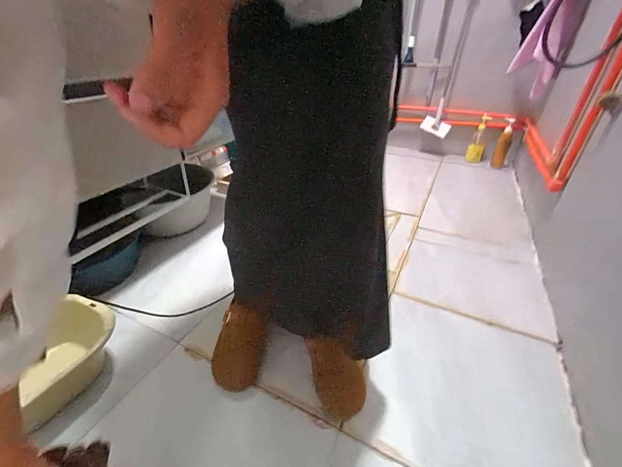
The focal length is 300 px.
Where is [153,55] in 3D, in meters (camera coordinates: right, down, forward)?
(-0.103, -0.116, 0.193)

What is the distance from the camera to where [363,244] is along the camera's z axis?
409 millimetres

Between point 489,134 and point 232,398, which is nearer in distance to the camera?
point 232,398

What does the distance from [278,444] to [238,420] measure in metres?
0.087

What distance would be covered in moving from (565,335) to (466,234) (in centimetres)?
84.7

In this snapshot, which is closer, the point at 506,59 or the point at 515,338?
the point at 515,338

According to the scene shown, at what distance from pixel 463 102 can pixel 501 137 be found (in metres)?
0.256

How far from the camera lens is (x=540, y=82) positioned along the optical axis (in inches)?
47.75

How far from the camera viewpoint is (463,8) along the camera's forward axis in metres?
1.376

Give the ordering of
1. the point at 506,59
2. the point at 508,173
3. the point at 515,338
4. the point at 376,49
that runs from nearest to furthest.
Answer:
1. the point at 376,49
2. the point at 515,338
3. the point at 506,59
4. the point at 508,173

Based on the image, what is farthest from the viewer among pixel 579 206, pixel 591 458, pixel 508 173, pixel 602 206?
pixel 508 173

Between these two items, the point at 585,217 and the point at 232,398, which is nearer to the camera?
the point at 232,398

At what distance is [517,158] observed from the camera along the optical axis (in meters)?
1.369

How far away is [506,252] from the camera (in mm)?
1189

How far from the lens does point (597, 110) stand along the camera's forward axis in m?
0.747

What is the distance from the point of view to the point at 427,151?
1682mm

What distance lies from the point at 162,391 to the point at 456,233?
4.534ft

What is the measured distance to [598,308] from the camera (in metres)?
0.564

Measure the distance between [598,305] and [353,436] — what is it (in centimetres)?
53.1

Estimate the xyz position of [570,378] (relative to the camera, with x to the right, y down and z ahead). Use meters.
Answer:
(0.524, 0.292, 0.597)

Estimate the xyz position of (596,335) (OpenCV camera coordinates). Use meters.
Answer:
(0.528, 0.188, 0.547)

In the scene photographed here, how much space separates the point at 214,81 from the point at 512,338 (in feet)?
3.345

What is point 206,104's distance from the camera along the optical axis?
0.684 ft
